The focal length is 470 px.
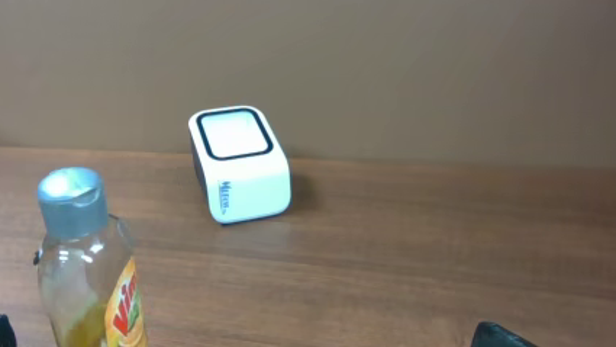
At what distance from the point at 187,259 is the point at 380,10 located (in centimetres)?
34.7

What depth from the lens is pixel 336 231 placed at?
481mm

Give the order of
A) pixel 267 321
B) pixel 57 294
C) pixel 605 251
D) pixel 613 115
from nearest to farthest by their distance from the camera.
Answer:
pixel 57 294
pixel 267 321
pixel 605 251
pixel 613 115

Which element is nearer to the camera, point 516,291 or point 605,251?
point 516,291

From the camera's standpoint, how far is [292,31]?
56.4 cm

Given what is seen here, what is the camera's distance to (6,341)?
85mm

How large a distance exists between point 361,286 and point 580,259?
0.200m

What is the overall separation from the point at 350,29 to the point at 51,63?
0.404 meters

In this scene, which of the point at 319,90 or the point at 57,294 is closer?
the point at 57,294

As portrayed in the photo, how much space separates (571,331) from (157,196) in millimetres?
415

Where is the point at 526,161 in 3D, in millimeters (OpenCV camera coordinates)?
(265, -14, 618)

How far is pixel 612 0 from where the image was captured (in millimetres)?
528

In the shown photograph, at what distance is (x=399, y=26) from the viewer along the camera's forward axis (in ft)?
1.815

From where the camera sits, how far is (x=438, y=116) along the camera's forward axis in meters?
0.599

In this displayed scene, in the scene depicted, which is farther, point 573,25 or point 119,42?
point 119,42

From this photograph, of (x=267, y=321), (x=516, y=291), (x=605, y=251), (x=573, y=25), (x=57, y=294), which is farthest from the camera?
(x=573, y=25)

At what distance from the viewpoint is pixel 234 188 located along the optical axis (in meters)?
0.469

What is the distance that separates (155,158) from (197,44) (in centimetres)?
16.9

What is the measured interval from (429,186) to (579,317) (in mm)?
220

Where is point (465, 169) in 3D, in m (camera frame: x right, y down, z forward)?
(0.192, -0.006, 0.613)

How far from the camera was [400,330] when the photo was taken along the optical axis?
1.189 feet

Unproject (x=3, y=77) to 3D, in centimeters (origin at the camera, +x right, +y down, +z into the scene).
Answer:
(-43.7, -13.8, 62.0)

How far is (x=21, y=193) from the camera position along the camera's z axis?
1.762 ft
